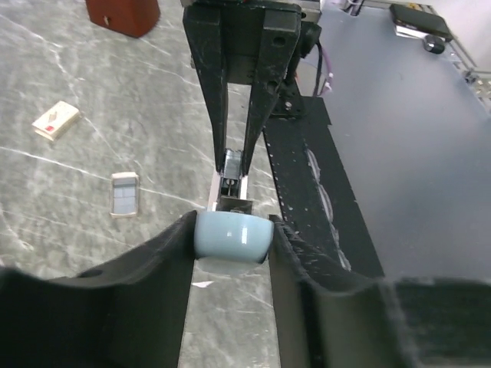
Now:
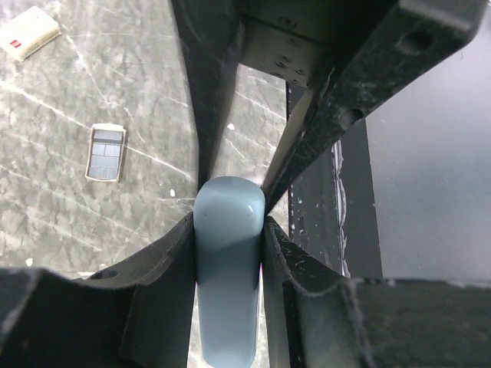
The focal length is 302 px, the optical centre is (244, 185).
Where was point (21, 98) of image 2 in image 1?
[55, 166]
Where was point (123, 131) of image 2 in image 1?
[136, 176]
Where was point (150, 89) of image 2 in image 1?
[153, 143]
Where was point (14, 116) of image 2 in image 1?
[51, 180]
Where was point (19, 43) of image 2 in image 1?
[52, 127]
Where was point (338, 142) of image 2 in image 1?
[312, 156]
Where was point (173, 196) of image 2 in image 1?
hidden
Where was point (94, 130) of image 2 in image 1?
[113, 179]
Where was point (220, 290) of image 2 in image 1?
moved
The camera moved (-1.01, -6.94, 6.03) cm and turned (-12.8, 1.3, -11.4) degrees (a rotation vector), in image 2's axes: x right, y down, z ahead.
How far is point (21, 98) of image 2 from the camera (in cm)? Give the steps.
In image 1: (55, 166)
Lens distortion: small
Without the rotation = (55, 166) rotated by (12.8, -1.3, 11.4) degrees = (50, 54)
Shift in y = 54 - 98 = -44 px
Pixels from centre = 54 - 185 = -131 px
Depth = (focal length * move down - pixels from centre * move ahead) / shift = (302 * (-6.94) - (-131) * 6.03) / (-44) = (-2095.88 - (-789.93)) / (-44) = -1305.95 / (-44) = 29.7 cm
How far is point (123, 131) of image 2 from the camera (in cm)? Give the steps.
In image 1: (136, 176)
Lens distortion: small
Without the rotation = (136, 176) rotated by (12.8, -1.3, 11.4) degrees = (135, 84)
Shift in y = 84 - 131 = -47 px
Pixels from centre = 84 - 185 = -101 px
Depth = (focal length * move down - pixels from centre * move ahead) / shift = (302 * (-6.94) - (-101) * 6.03) / (-47) = (-2095.88 - (-609.03)) / (-47) = -1486.85 / (-47) = 31.6 cm
